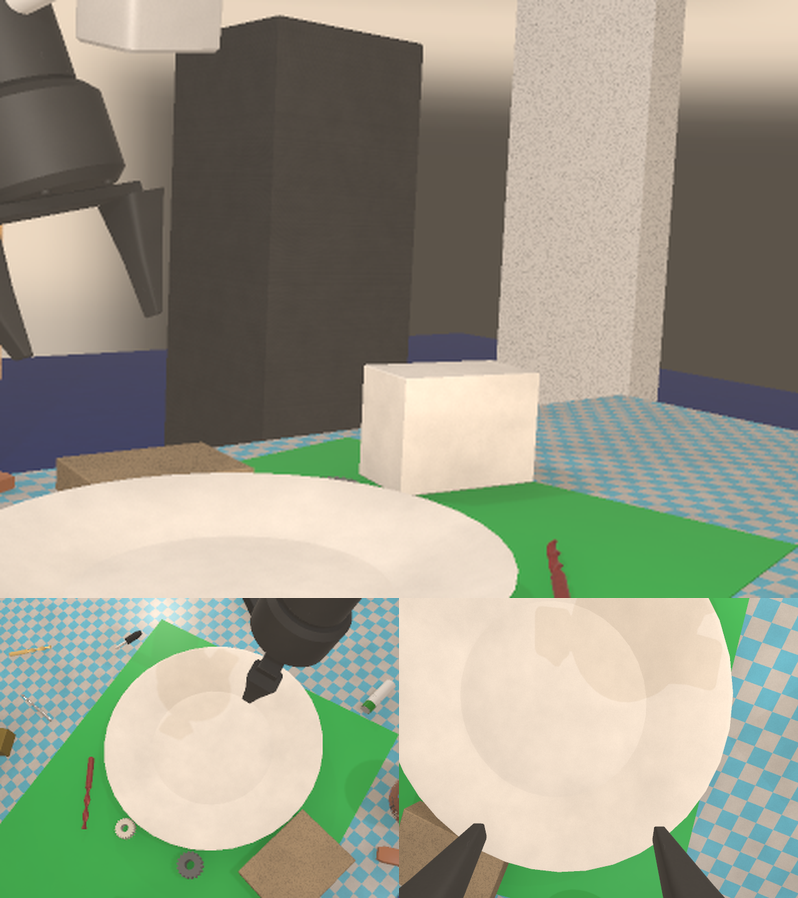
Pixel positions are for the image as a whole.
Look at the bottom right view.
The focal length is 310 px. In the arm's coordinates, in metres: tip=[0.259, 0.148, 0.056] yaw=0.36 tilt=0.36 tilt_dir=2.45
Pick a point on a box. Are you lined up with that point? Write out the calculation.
Box: pixel (431, 840)
Going straight down, the gripper lands at: (609, 761)
Error right in the picture ~ -0.153 m
Error up in the picture ~ -0.078 m
Picture right, in the arm's axes = (cos(yaw), sin(yaw)) = (cos(0.36), sin(0.36)) = (0.936, 0.352)
Picture up, in the arm's axes = (-sin(yaw), cos(yaw)) = (-0.352, 0.936)
Move = error right * picture right + error up * picture up = -0.153 * (0.936, 0.352) + (-0.078) * (-0.352, 0.936) = (-0.116, -0.127) m
Goal = tip + move = (0.259, 0.148) + (-0.116, -0.127) = (0.143, 0.021) m
Length of the move = sqrt((-0.116)**2 + (-0.127)**2) = 0.172 m
Lined up (within 0.02 m)? 0.172 >= 0.02, so no
